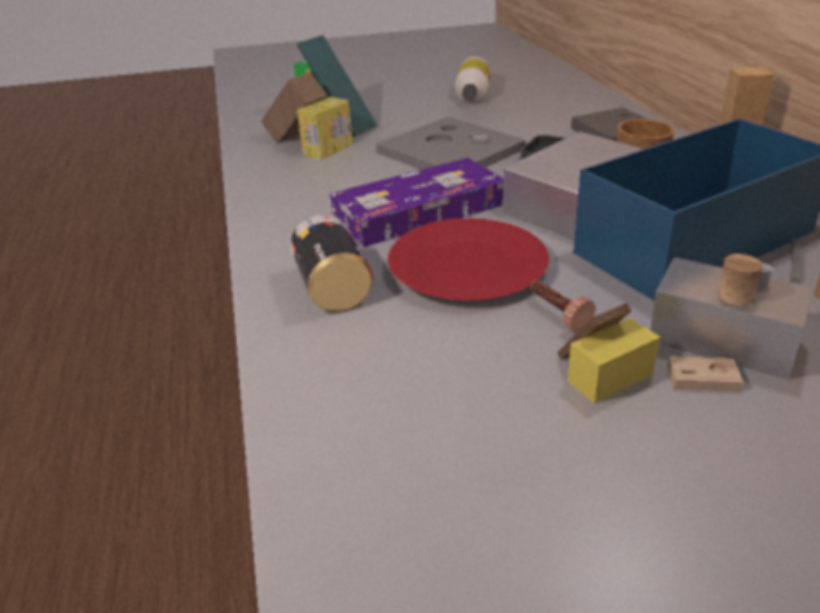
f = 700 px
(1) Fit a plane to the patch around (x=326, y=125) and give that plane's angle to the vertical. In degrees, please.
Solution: 1
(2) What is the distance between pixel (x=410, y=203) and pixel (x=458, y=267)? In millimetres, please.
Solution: 131
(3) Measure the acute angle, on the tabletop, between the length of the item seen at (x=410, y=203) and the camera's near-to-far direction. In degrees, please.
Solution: 63
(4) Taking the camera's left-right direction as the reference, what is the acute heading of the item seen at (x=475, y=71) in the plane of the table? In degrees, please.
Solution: 81
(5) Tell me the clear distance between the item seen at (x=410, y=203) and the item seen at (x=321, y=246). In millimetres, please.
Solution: 37
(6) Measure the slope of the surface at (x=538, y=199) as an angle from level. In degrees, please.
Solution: 90
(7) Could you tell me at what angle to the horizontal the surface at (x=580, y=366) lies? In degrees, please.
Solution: 89
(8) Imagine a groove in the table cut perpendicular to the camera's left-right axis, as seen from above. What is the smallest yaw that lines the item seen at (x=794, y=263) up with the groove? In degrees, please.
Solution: 28
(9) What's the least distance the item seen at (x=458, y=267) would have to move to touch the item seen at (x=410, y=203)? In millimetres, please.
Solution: 15
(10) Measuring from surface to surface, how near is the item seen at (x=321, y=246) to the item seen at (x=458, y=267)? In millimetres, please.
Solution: 34
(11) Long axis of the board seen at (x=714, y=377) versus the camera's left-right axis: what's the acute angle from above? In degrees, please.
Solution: 7
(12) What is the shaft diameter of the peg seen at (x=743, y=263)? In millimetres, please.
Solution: 34
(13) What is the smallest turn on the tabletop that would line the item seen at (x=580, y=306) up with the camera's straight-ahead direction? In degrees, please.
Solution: 31
